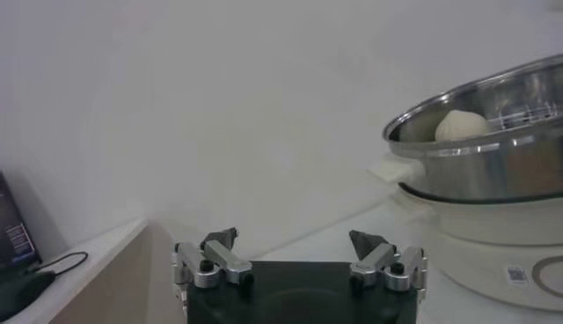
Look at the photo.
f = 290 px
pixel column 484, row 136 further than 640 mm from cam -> No.
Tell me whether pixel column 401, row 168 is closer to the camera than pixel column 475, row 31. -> Yes.
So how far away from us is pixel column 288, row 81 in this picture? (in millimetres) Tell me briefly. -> 624 mm or so.
